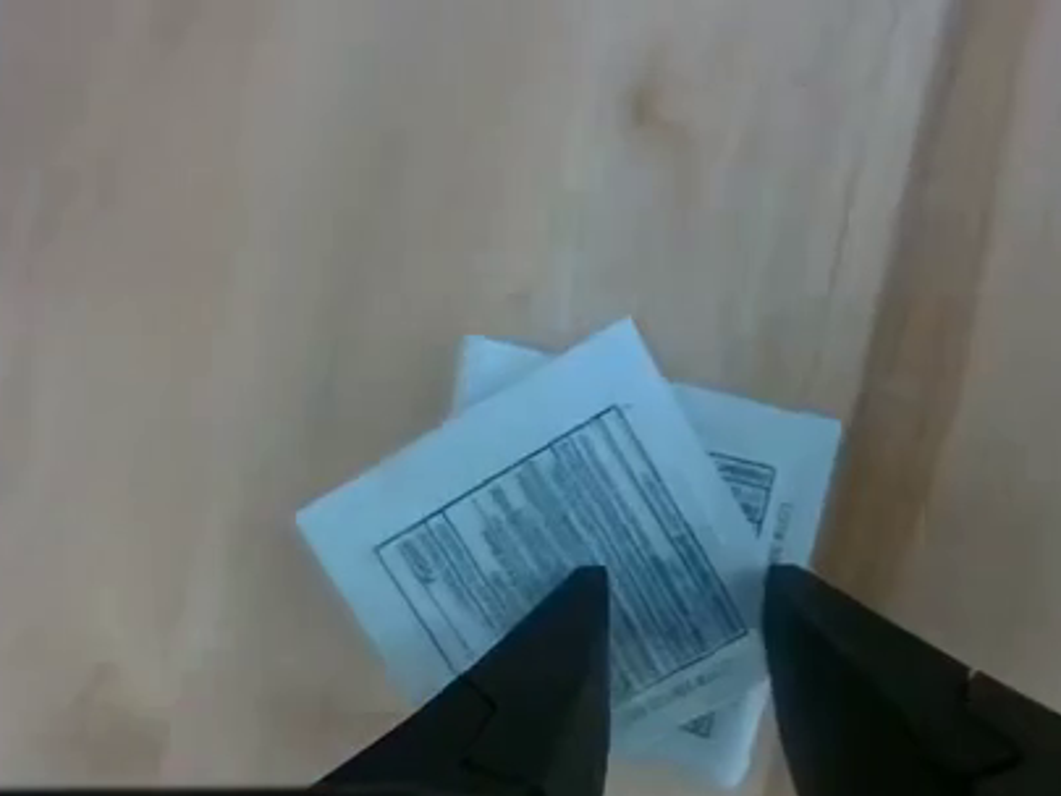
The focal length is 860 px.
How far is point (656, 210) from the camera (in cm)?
10.7
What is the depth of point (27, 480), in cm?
12.3
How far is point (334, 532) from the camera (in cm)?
11.4
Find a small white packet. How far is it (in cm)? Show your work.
Position in the image: (559, 483)
Endpoints: (393, 675), (722, 484)
Size in pixels = √((722 − 393)² + (675 − 484)²) = 380 px
Physical size ≈ 5.1 cm
Distance from the camera = focal length × physical size / size in pixels = 860 × 5.1 / 380 = 11.5 cm
